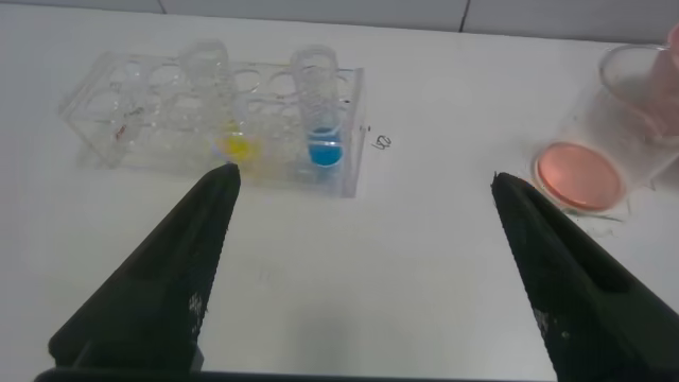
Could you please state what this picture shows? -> The picture shows a white tabletop with a transparent rack holding two clear tubes, one with yellow contents and one with blue, a clear vessel with a pinkish base at the right, and two dark gripper fingers in the foreground.
Between the spot at pixel (100,333) and the spot at pixel (292,229), which is nearer the lens? -> spot at pixel (100,333)
Which one's nearer, the spot at pixel (616,326) or the container at pixel (626,117)? -> spot at pixel (616,326)
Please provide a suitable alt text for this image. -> Two dark gripper fingers extend over a white surface with a clear rack of tubes holding yellow and blue contents and a clear vessel to the right.
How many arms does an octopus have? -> An octopus has eight arms.
How far off is the spot at pixel (446,210) from whoever took this picture in millimetres? Just the number. -> 294
What distance separates the blue tube at pixel (325,146) from the camera in millimetres? Just the number. -> 273
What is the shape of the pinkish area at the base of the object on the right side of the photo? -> It is roughly round.
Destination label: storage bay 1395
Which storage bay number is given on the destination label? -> Storage bay 1395.
